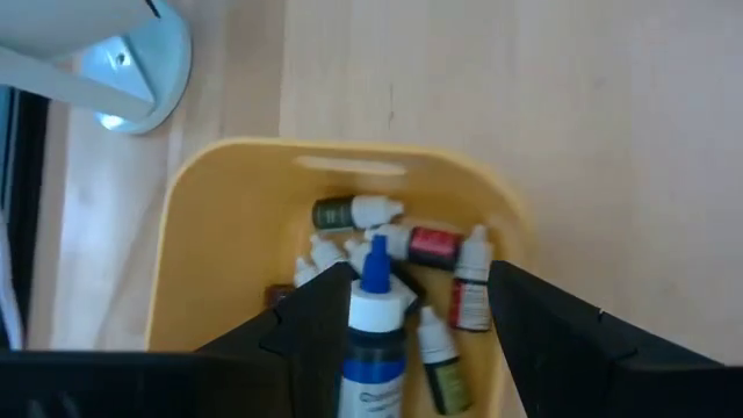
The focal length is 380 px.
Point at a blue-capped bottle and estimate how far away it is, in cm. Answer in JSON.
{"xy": [369, 400], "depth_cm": 16.2}
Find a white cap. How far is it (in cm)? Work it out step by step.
Location: (375, 209)
Edge pixels: (352, 211), (402, 211)
Size in the image = 402 - 352 = 50 px
Physical size ~ 2.6 cm
Distance = focal length * physical size / size in the image = 380 * 2.6 / 50 = 19.8 cm
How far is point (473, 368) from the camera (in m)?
0.181
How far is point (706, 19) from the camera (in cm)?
16.7
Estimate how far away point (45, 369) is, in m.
0.036
